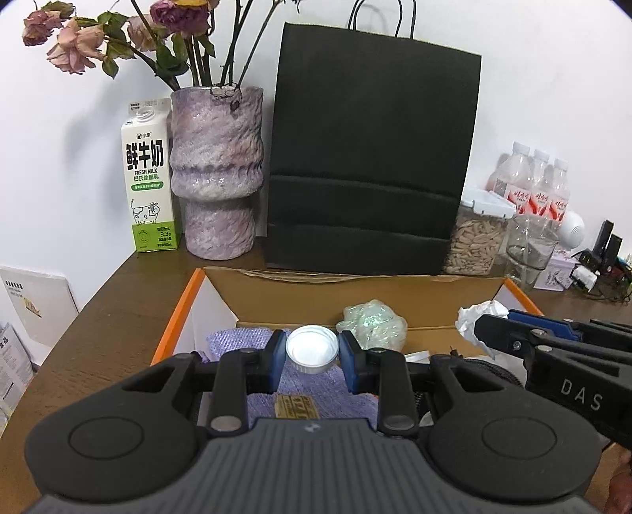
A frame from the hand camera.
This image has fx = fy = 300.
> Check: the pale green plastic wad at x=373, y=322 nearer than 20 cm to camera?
no
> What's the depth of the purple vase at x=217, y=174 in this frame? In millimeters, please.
345 mm
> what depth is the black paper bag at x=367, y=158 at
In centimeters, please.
34.8 cm
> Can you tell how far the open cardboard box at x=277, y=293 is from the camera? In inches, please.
11.0 in
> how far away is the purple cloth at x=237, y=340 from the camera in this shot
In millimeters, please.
196 mm
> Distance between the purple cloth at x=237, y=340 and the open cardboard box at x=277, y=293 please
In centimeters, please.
8.8 cm
